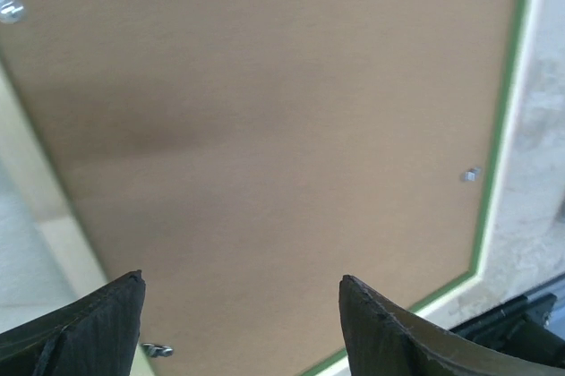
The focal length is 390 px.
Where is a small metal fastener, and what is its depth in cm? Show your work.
Position in the image: (155, 349)
Opposite edges: (144, 350), (173, 350)
Size in the image = 173 - 144 = 29 px
True size: about 1.7 cm
Distance from the camera = focal length * true size / size in the image = 390 * 1.7 / 29 = 22.9 cm
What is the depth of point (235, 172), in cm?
20.9
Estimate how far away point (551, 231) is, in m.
0.476
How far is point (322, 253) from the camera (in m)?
0.271
